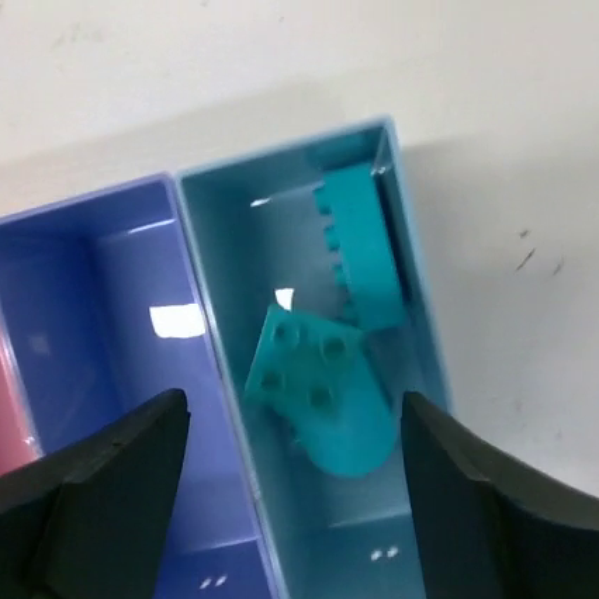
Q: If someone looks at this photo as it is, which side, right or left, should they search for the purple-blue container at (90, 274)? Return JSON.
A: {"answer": "left"}
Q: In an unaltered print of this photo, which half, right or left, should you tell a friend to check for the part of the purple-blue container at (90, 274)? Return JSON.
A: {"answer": "left"}
